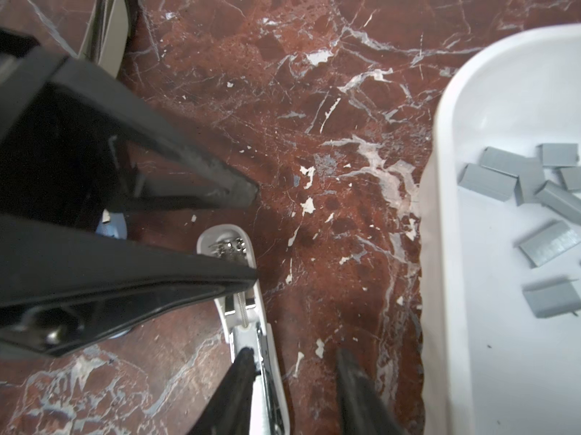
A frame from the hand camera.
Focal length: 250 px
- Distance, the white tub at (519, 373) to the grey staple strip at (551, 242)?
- 2.5 inches.
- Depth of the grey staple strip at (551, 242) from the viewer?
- 5.0 inches.
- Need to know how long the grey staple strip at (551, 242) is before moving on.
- 1.1 inches.
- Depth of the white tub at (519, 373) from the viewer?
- 4.6 inches.
